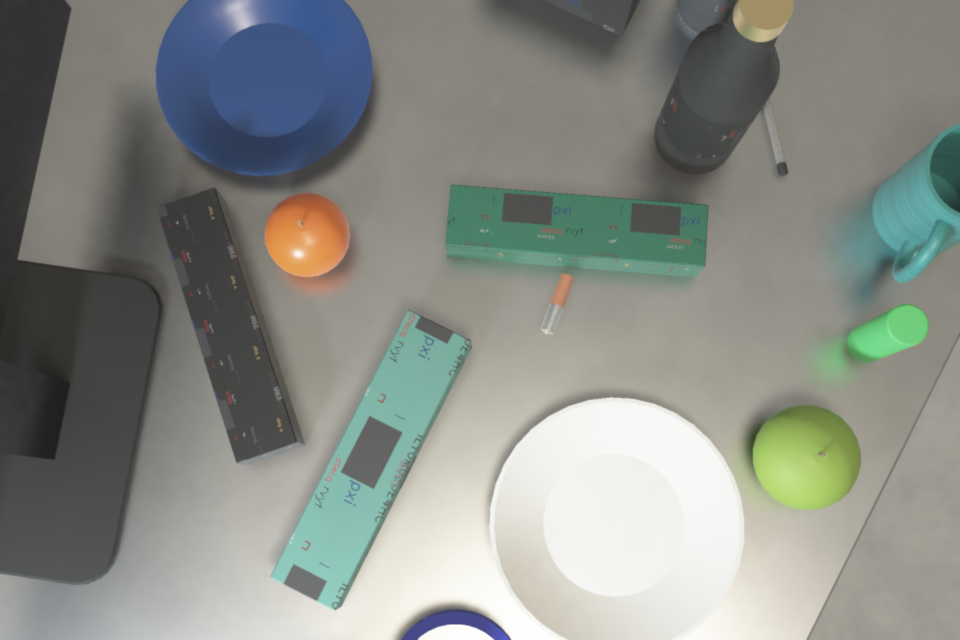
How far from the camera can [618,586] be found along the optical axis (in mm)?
829

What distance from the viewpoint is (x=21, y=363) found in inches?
33.50

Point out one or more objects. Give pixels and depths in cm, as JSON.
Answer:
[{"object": "plate", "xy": [616, 523], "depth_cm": 83.6}, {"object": "box", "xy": [372, 461], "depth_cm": 81.0}]

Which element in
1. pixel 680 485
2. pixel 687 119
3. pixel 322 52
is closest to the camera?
pixel 687 119

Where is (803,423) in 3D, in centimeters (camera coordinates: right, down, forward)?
(21.4, 6.9, 79.1)

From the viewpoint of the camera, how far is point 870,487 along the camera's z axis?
843 millimetres

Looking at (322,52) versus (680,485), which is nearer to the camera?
(680,485)

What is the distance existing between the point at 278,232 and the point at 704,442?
32.8 cm

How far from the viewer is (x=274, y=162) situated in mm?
866

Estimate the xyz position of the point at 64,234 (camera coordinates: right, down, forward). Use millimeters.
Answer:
(-305, -63, 876)

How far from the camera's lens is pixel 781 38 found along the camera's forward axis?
0.897 metres

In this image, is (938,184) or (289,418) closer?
(289,418)

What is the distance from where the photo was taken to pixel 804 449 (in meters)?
0.784

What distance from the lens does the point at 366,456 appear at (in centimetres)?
81.0

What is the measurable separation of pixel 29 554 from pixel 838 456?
55.5cm

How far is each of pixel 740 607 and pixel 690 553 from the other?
5.1cm

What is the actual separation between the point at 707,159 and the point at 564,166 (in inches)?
4.16

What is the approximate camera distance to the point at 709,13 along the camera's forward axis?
2.809 feet
